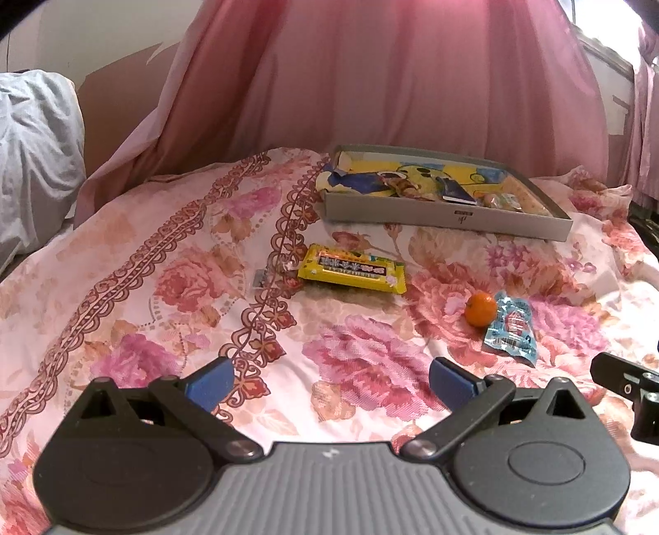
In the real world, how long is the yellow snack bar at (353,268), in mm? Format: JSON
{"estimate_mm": 111}
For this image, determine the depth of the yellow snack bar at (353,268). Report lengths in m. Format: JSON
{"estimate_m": 0.31}
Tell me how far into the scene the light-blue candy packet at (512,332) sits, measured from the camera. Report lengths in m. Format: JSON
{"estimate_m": 0.27}
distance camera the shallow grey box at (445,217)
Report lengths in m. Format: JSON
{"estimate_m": 0.35}
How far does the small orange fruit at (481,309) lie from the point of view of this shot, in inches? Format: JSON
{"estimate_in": 11}
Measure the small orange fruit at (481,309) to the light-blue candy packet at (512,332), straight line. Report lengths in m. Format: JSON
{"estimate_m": 0.04}
